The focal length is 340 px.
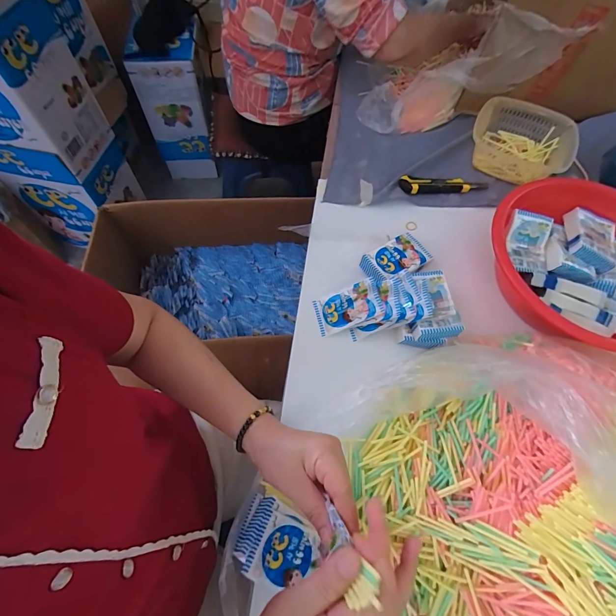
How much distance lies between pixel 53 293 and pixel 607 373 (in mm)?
608

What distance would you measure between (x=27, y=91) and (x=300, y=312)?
816 millimetres

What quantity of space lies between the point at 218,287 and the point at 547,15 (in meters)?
0.853

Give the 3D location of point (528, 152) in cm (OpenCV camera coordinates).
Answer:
(47.2, -33.3, 71.8)

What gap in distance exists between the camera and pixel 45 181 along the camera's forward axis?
0.976 m

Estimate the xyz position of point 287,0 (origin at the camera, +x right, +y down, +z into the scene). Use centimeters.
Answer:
(-4.1, -62.5, 68.1)

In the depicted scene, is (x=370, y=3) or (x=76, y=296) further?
(x=370, y=3)

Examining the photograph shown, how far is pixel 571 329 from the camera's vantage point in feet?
1.538

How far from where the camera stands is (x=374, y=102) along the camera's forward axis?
757 mm

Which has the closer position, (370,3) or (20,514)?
(20,514)

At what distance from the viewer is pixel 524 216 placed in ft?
1.785

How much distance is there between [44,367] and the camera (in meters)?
0.230

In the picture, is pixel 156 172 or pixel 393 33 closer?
pixel 393 33

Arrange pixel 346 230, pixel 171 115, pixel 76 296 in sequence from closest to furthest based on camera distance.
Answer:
pixel 76 296 → pixel 346 230 → pixel 171 115

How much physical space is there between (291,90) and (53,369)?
838 mm

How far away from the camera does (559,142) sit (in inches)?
27.53

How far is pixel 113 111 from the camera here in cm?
121.7

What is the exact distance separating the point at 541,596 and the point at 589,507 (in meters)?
0.100

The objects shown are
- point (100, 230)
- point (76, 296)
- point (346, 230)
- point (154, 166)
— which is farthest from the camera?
point (154, 166)

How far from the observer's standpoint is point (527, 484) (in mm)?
378

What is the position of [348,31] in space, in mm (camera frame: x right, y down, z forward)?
(85, -580, 702)

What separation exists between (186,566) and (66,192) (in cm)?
107.2

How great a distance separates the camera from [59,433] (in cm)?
22.9
